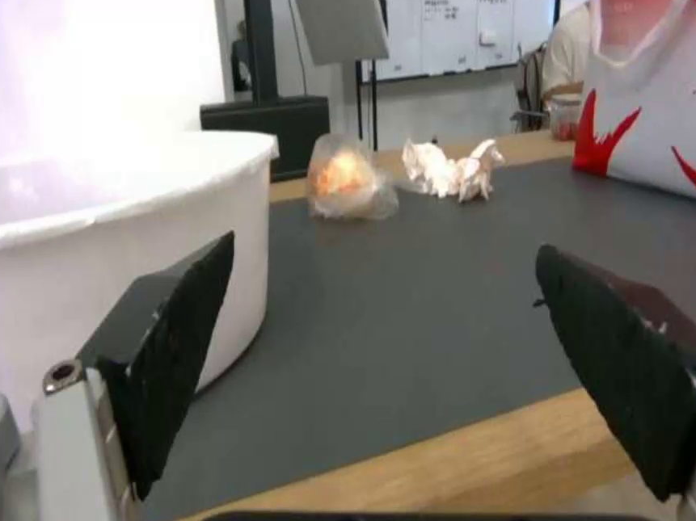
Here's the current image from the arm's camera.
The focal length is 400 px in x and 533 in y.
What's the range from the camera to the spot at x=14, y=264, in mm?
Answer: 145 mm
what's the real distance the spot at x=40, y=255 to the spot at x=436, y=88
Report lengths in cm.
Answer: 332.9 cm
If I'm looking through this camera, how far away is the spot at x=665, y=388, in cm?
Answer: 7.4 cm
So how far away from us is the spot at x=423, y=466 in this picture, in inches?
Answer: 6.9 in
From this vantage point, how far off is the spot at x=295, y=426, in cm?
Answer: 19.7 cm
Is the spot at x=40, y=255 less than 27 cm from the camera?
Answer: yes
